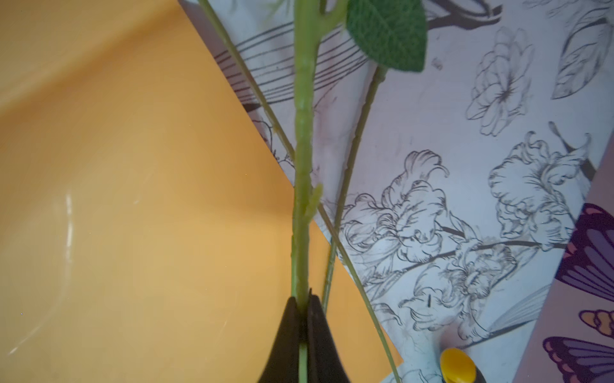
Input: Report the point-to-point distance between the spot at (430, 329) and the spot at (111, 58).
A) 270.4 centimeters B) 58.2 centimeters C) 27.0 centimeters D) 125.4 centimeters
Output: C) 27.0 centimeters
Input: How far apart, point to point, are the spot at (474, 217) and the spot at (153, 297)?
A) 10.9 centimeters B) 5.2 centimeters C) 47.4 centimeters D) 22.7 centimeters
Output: D) 22.7 centimeters
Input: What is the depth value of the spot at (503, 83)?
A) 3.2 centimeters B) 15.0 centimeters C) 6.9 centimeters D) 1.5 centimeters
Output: B) 15.0 centimeters
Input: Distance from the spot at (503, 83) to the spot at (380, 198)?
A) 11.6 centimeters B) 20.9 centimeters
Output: A) 11.6 centimeters
